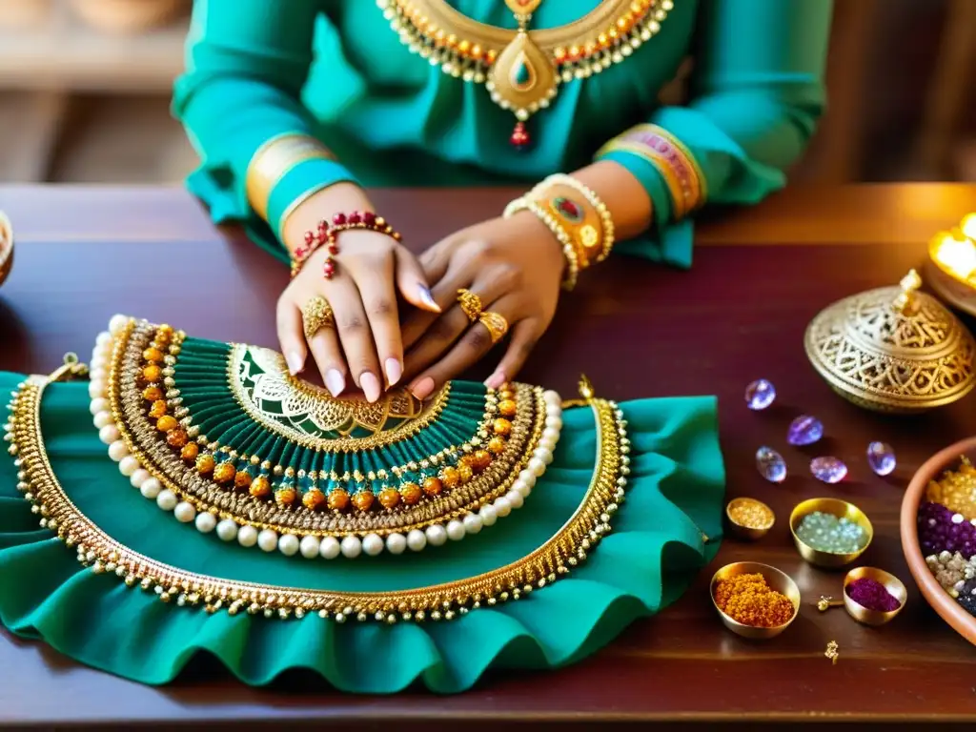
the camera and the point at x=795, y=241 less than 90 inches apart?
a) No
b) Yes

b) Yes

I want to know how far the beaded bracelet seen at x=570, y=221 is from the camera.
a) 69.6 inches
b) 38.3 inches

b) 38.3 inches

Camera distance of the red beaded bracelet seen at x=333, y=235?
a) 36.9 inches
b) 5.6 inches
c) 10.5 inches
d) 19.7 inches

a) 36.9 inches

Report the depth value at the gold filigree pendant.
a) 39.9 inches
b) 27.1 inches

a) 39.9 inches

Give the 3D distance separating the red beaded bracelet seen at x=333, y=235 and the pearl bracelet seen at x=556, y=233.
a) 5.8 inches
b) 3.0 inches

a) 5.8 inches

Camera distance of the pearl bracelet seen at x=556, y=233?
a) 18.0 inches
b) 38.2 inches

b) 38.2 inches

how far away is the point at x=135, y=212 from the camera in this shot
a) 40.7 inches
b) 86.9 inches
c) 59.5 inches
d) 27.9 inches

a) 40.7 inches

